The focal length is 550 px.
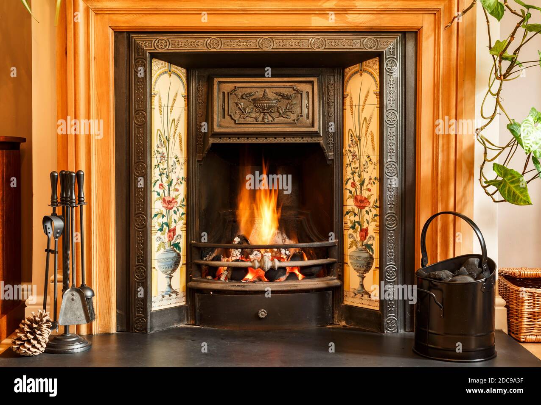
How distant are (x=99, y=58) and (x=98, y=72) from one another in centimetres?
7

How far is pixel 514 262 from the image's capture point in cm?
320

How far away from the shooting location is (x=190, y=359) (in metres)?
2.25

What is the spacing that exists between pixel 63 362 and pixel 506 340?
194cm

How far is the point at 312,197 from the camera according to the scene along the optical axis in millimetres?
2954

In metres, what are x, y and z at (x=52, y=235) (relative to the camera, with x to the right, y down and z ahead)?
(-0.90, 0.14, 2.27)

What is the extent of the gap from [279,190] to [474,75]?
3.75 ft

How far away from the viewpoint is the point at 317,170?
2.92 meters

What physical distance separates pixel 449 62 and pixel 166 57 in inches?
53.0

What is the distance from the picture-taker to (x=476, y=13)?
2578mm

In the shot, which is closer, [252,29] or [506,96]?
[252,29]

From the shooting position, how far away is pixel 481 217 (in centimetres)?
263

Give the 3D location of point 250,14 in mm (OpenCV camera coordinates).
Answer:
(-93, -880, 2566)

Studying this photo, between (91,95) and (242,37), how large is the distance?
762 millimetres

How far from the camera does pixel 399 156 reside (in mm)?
2635

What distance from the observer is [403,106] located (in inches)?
104

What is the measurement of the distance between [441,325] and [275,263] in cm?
86

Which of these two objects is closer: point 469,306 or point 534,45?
point 469,306

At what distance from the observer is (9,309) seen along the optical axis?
113 inches

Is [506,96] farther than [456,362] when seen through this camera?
Yes

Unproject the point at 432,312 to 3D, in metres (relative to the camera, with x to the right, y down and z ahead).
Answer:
(0.67, 0.45, 2.26)
